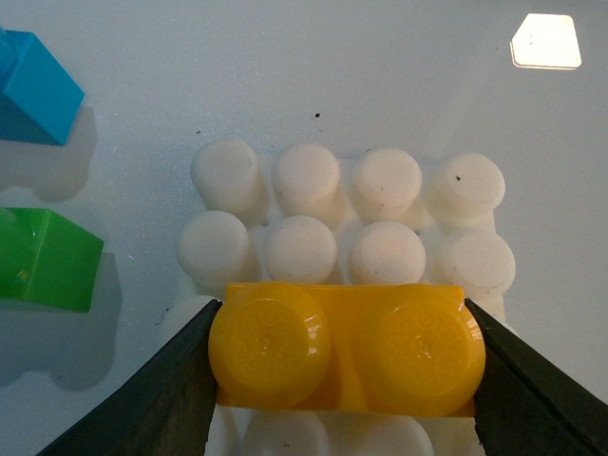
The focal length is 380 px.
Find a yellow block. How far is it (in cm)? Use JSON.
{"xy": [391, 349], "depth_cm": 7.6}
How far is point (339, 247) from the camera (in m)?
0.15
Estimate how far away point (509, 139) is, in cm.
18.2
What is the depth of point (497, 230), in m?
0.17
